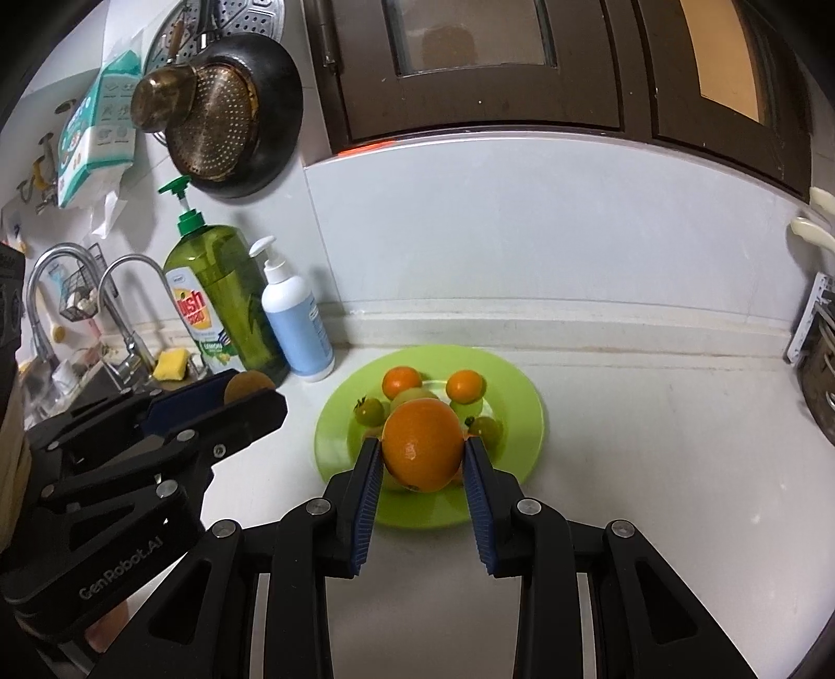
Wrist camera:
Query: If the gripper were directly over the bright orange at column 465, row 385 but should be over the green dish soap bottle at column 215, row 283, which way should it shift to correct the error, right or left?
[1] left [2] right
Result: 1
Query: From the camera's view, which of left or right makes the statement 'the bright orange at column 465, row 385 lies to the ___ of the green dish soap bottle at column 215, row 283' untrue?
[1] right [2] left
Result: 2
